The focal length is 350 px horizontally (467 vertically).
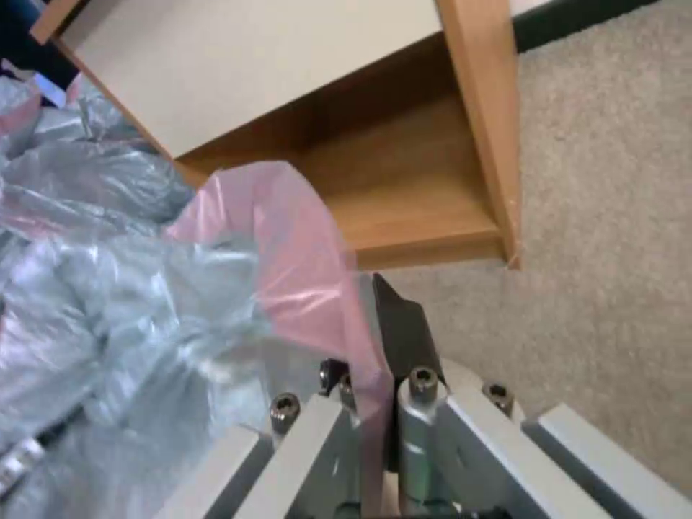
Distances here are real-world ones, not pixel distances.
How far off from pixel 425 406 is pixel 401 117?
551 mm

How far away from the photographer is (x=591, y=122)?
499mm

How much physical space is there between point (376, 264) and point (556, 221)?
25.9cm

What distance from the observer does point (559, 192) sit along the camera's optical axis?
0.483m

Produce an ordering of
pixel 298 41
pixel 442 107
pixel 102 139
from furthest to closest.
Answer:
pixel 102 139, pixel 442 107, pixel 298 41

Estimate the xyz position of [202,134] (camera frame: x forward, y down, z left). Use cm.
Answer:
(42.6, -11.3, 17.4)

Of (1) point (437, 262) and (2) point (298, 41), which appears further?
(1) point (437, 262)

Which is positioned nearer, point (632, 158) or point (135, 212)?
point (632, 158)

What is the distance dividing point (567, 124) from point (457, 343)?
0.980 ft

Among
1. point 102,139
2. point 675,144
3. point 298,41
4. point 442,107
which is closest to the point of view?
point 298,41

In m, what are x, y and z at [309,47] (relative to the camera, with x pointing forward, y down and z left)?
(0.315, -0.142, 0.033)

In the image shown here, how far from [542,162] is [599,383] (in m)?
0.251

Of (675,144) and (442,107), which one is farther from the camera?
(442,107)

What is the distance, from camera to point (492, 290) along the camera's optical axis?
0.472 metres

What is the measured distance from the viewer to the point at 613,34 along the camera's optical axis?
0.537 meters

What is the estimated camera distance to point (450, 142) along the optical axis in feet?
1.704

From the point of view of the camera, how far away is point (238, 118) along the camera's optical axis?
396 millimetres

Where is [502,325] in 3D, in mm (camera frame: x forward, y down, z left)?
(447, 64, -199)

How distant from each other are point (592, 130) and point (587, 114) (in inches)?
0.98

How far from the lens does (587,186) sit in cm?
46.6

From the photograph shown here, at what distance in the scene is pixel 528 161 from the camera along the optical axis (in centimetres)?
52.8

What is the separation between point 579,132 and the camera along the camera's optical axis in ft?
1.649

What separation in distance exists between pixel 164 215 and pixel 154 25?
0.357m
